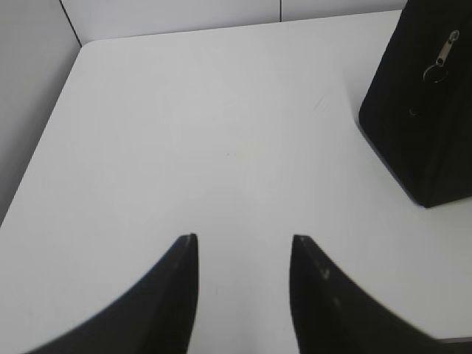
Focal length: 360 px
left or right to line up w/ the bag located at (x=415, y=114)? Answer: Right
How far away does the bag sit from the point where this was shot, in cm? Answer: 39.4 cm
